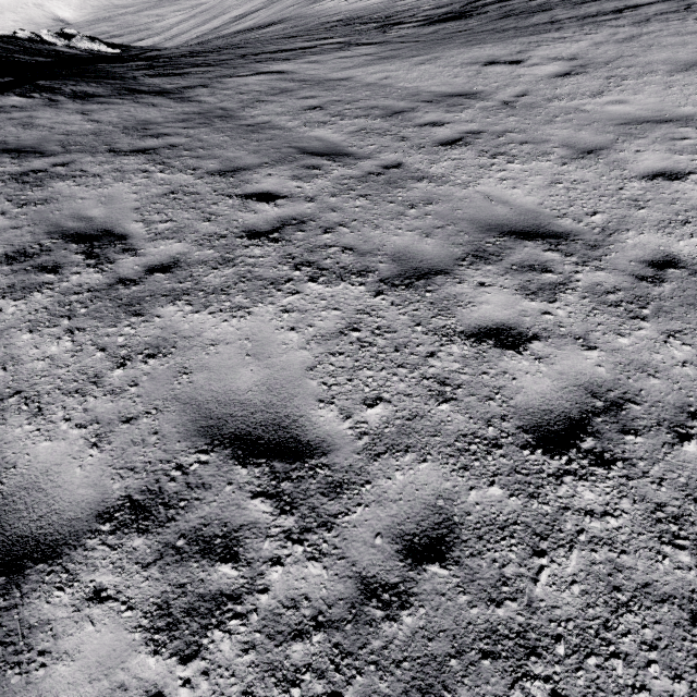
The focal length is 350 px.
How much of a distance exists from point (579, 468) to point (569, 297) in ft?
6.33

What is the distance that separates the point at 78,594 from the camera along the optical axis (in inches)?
85.7

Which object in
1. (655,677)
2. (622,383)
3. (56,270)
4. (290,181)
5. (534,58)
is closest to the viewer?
(655,677)

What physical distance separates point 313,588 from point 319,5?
41249 mm

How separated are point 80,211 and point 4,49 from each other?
23.9 m

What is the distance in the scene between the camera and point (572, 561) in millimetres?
2158

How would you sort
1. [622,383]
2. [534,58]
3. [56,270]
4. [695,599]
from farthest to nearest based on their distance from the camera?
[534,58] > [56,270] > [622,383] > [695,599]

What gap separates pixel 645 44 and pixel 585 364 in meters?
10.0

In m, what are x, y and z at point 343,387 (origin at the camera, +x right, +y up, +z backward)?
(-0.04, -0.34, -3.07)

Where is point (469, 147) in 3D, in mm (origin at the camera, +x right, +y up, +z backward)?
(2151, 3558, -6172)

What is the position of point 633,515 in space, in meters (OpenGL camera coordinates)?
(1.88, -1.10, -2.30)

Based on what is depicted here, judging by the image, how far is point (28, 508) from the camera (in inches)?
98.7

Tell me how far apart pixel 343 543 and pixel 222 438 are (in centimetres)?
124

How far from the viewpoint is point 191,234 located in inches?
187

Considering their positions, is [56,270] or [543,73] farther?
[543,73]

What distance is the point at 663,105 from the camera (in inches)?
245

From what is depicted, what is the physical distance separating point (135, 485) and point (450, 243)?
162 inches

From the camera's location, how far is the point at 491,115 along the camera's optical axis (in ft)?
23.2

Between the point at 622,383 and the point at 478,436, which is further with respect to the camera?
the point at 622,383

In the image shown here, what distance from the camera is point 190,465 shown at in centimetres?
267

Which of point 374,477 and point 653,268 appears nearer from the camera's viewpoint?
point 374,477

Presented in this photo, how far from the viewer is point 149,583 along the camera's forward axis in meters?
2.20

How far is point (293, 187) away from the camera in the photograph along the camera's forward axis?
559 cm
